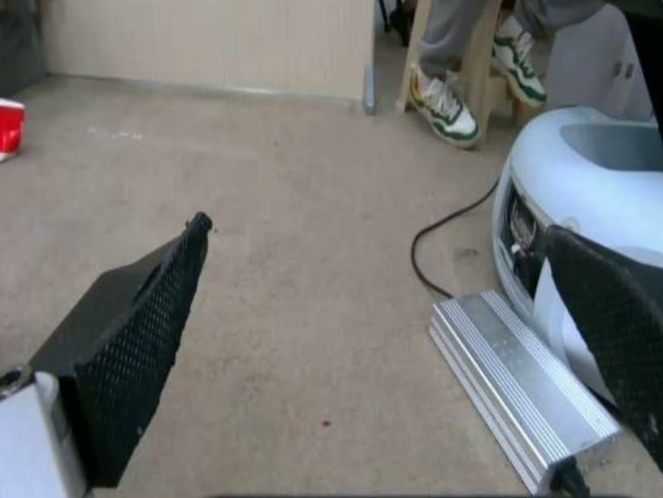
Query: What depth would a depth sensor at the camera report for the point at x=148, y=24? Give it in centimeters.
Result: 139.4
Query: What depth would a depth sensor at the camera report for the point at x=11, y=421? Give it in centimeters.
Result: 6.1
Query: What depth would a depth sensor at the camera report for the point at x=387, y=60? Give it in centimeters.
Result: 199.2
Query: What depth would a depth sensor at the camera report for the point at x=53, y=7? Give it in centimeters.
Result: 138.3
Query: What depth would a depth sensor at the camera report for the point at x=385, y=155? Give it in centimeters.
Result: 114.6
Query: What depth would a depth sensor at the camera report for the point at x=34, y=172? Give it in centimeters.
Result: 95.6
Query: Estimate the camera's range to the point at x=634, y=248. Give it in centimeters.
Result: 43.6
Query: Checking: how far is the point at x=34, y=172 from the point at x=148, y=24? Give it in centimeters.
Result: 63.2
